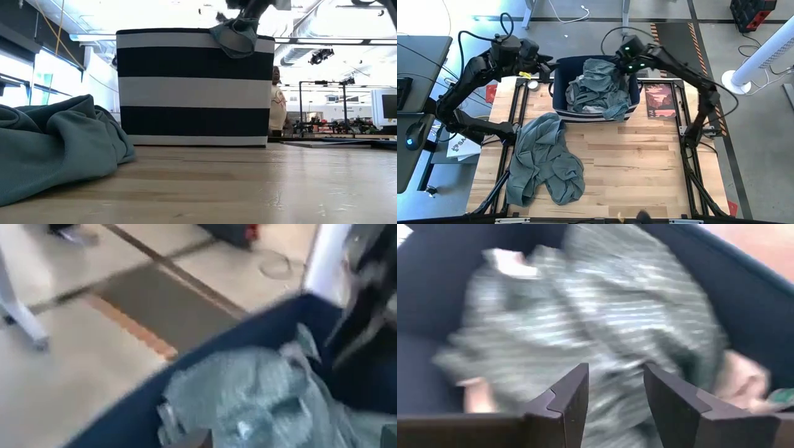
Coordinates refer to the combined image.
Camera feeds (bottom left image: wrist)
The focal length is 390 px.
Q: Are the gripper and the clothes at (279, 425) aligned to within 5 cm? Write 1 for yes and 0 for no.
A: 0
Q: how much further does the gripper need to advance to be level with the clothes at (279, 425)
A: approximately 22.6 cm
